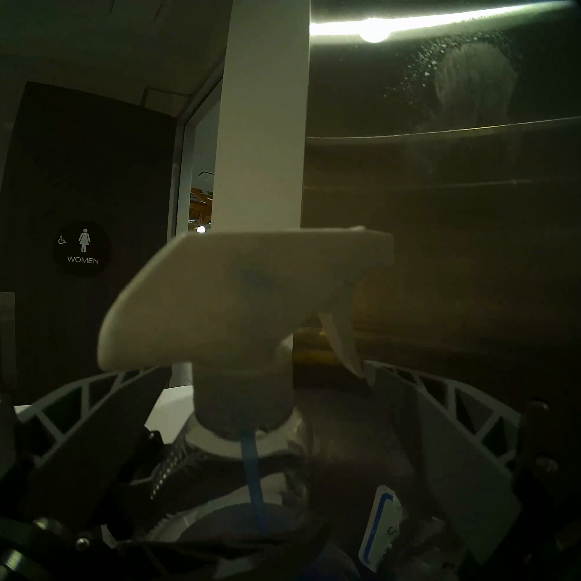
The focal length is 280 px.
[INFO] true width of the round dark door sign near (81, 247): 30 cm
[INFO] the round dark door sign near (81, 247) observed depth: 144 cm
